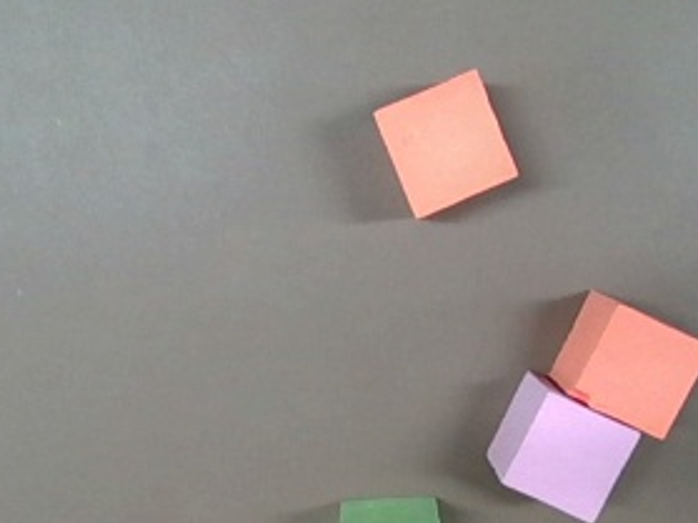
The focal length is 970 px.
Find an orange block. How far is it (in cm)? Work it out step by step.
Position in the image: (441, 131)
Endpoints: (424, 90), (468, 196)
Size in the image = √((468 − 424)² + (196 − 90)²) = 115 px
Real size ≈ 6.2 cm
Distance from the camera = focal length × real size ÷ size in the image = 970 × 6.2 ÷ 115 = 52.3 cm
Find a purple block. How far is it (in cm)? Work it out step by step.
Position in the image: (559, 454)
Endpoints: (535, 497), (582, 406)
Size in the image = √((582 − 535)² + (497 − 406)²) = 102 px
Real size ≈ 5.9 cm
Distance from the camera = focal length × real size ÷ size in the image = 970 × 5.9 ÷ 102 = 56.1 cm
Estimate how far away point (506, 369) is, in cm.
60.8
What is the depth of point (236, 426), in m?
0.619
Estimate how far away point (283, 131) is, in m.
0.583
